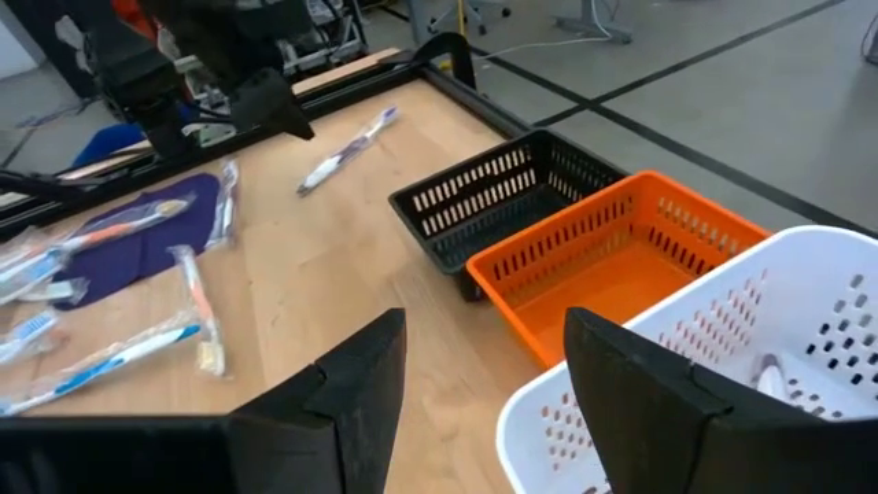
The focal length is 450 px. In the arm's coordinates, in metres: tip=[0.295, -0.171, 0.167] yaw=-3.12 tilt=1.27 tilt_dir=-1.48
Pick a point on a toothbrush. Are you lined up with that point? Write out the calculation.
Toothbrush: pixel (166, 338)
Going straight down, the gripper lands at: (516, 474)
Gap right in the picture: about -0.267 m
Gap up in the picture: about 0.162 m
Picture right, in the arm's axes = (cos(yaw), sin(yaw)) = (cos(-3.12), sin(-3.12)) = (-1.000, -0.022)
Picture up, in the arm's axes = (-sin(yaw), cos(yaw)) = (0.022, -1.000)
Move = gap right * picture right + gap up * picture up = -0.267 * (-1.000, -0.022) + 0.162 * (0.022, -1.000) = (0.271, -0.156) m
Goal = tip + move = (0.295, -0.171) + (0.271, -0.156) = (0.566, -0.327) m
Length of the move = sqrt(0.271^2 + (-0.156)^2) = 0.313 m
Lined up (within 0.02 m)? 0.313 >= 0.02, so no
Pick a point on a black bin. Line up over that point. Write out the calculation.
Black bin: pixel (486, 198)
Going straight down, the gripper lands at: (516, 474)
Gap right in the picture: about 0.003 m
Gap up in the picture: about 0.266 m
Picture right, in the arm's axes = (cos(yaw), sin(yaw)) = (cos(-3.12), sin(-3.12)) = (-1.000, -0.022)
Picture up, in the arm's axes = (-sin(yaw), cos(yaw)) = (0.022, -1.000)
Move = gap right * picture right + gap up * picture up = 0.003 * (-1.000, -0.022) + 0.266 * (0.022, -1.000) = (0.003, -0.266) m
Goal = tip + move = (0.295, -0.171) + (0.003, -0.266) = (0.298, -0.437) m
Length of the move = sqrt(0.003^2 + (-0.266)^2) = 0.266 m
Lined up to begin with (within 0.02 m)? 0.266 >= 0.02, so no
